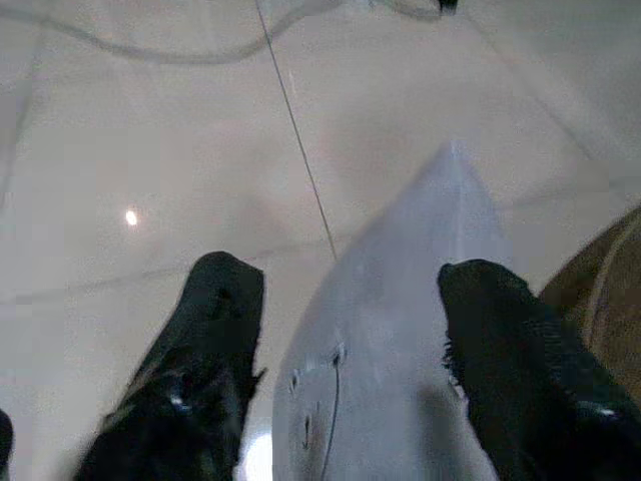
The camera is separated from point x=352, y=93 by 34.4 in.
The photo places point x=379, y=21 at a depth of 40.1 in.
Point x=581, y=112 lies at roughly 33.8 in from the camera.
